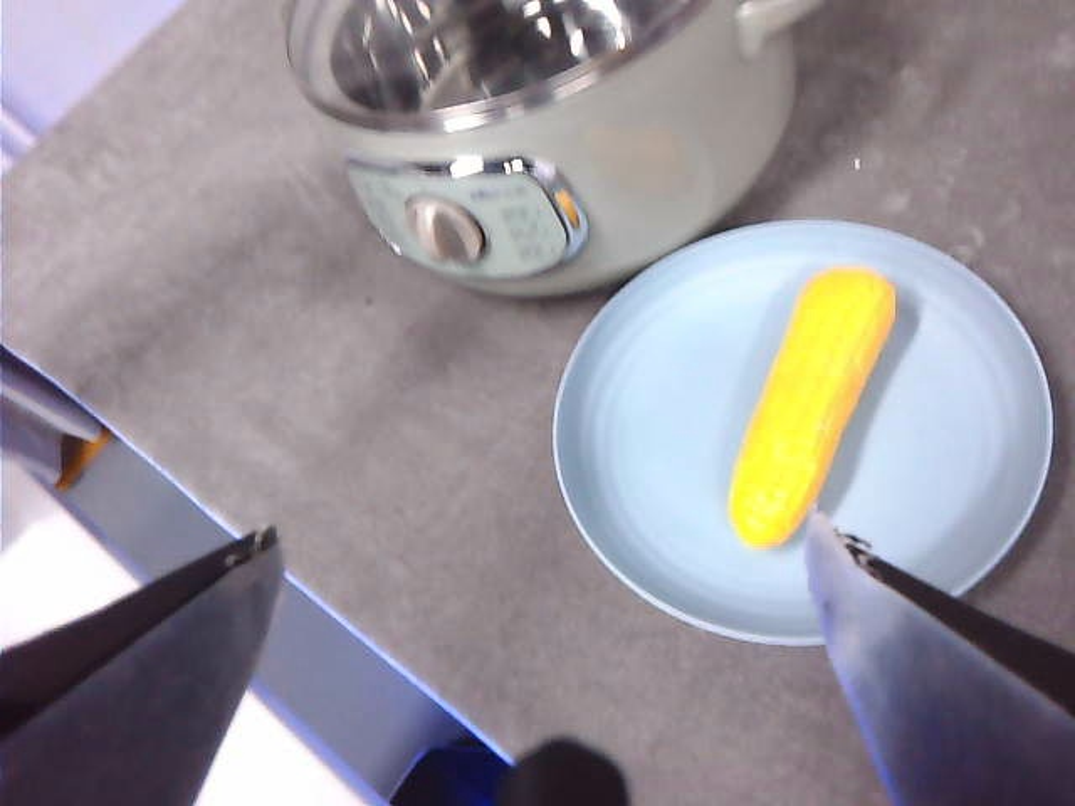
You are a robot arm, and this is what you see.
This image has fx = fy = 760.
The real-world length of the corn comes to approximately 129 millimeters.
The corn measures 36 millimeters across.
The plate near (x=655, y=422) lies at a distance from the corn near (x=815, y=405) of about 81 millimeters.
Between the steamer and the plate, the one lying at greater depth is the plate.
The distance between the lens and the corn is 303 millimeters.
